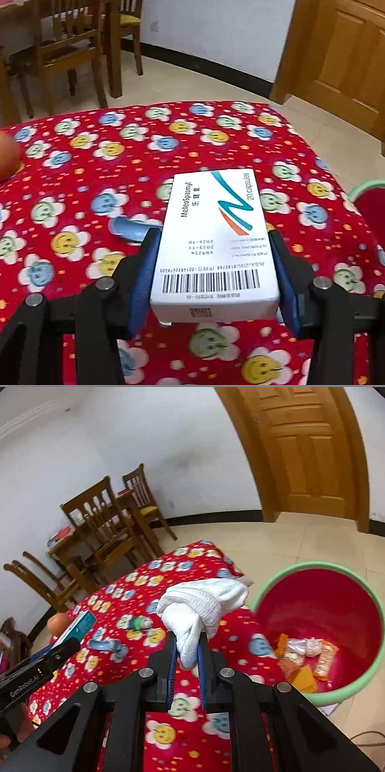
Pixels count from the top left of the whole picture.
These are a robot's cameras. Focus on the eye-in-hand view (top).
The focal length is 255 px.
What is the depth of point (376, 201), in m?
0.387
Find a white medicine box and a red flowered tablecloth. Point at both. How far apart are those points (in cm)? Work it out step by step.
White medicine box: at (216, 247), depth ≈ 10.4 cm
Red flowered tablecloth: at (63, 186), depth ≈ 25.2 cm
Offset across the image ≈ 17.6 cm
Depth offset = 25.2 - 10.4 = 14.8 cm
Total distance = √(offset across the image² + depth offset²) = √(17.6² + 14.8²) = 23.0 cm
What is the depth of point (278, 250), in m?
0.099
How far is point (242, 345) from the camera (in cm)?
16.3
